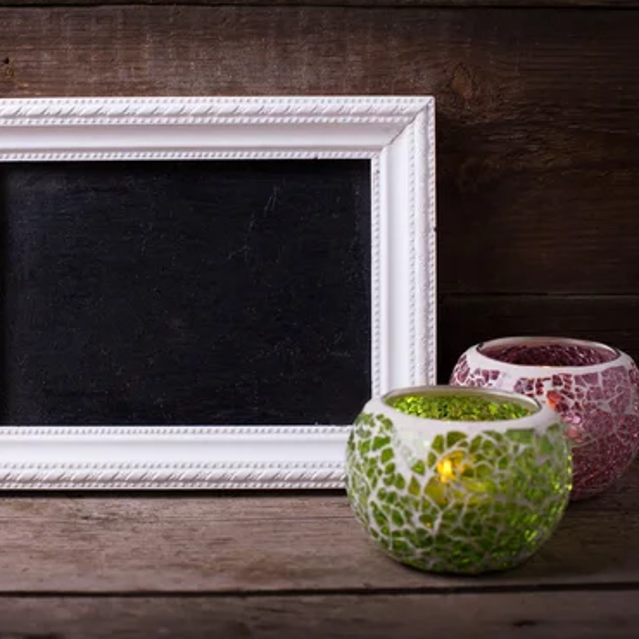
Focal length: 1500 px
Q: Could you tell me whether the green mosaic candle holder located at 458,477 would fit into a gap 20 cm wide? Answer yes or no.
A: yes
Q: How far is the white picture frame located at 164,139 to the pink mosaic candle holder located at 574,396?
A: 23.5 cm
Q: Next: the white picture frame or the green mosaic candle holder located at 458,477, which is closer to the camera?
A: the green mosaic candle holder
